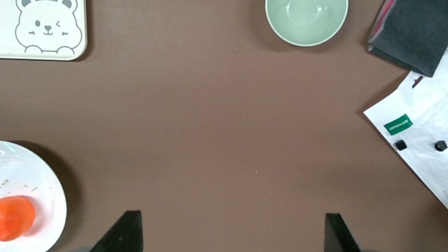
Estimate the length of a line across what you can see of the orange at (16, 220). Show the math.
True span ≈ 7.1 cm
Endpoints: (16, 196), (16, 237)
Span in the image = 237 - 196 = 41 px
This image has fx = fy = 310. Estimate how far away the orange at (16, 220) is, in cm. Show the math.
Depth = focal length * true span / span in the image = 310 * 7.1 / 41 = 53.7 cm
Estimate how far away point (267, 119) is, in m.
0.536
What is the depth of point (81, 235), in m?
0.583
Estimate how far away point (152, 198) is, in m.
0.566
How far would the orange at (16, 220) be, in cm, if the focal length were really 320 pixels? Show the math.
Depth = focal length * true span / span in the image = 320 * 7.1 / 41 = 55.4 cm
